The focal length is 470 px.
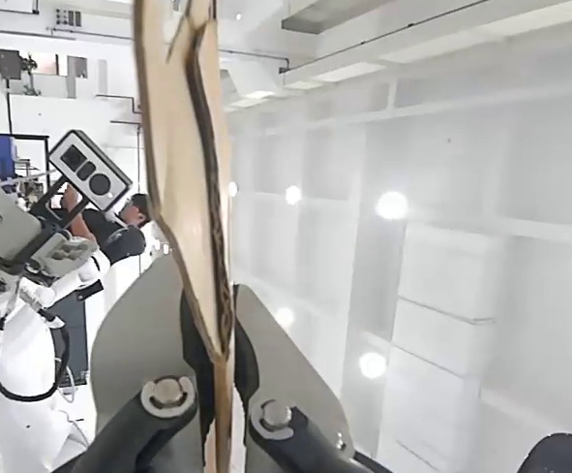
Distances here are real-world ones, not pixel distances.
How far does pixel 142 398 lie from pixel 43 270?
0.293m

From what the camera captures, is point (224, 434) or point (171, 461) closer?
point (171, 461)

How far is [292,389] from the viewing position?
0.310ft

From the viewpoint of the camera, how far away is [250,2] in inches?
266.54

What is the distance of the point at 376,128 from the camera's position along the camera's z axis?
241.36 inches

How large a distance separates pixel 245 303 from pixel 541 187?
16.556 ft

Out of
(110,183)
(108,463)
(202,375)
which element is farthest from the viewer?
(110,183)

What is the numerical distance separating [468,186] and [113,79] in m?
5.540

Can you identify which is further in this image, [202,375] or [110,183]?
[110,183]

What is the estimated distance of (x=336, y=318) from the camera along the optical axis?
6.402 metres

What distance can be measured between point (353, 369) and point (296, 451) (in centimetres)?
636.4

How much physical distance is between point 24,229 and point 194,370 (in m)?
0.270

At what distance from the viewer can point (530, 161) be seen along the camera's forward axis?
4654 millimetres

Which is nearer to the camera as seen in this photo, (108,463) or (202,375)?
(108,463)

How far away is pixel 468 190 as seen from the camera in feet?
16.954

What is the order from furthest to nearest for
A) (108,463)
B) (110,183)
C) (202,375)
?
(110,183) > (202,375) > (108,463)

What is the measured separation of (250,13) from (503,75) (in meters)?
3.572

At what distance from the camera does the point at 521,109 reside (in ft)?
15.578

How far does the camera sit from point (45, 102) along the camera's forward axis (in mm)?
6901

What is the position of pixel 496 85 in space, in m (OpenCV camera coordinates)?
(2.019, -1.444, 4.934)

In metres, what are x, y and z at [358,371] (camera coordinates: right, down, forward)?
(0.962, 1.779, 6.126)

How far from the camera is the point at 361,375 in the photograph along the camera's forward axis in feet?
20.089

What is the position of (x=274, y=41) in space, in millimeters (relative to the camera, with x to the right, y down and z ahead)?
(-176, -2697, 6798)
